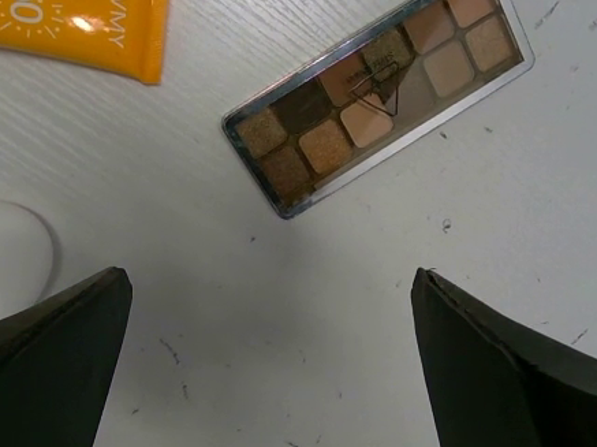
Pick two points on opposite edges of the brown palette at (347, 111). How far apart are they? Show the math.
Real size: about 12.8 cm
Opposite edges: (254, 170), (512, 8)
Apparent size = sqrt((512 - 254)^2 + (170 - 8)^2) = 305 px
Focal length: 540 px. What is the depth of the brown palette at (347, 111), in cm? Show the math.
Distance from the camera = focal length * real size / apparent size = 540 * 12.8 / 305 = 22.7 cm
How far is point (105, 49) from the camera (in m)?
0.20
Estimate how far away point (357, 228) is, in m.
0.25
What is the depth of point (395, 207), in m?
0.25
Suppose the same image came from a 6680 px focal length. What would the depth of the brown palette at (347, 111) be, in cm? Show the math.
Distance from the camera = focal length * real size / apparent size = 6680 * 12.8 / 305 = 280.3 cm
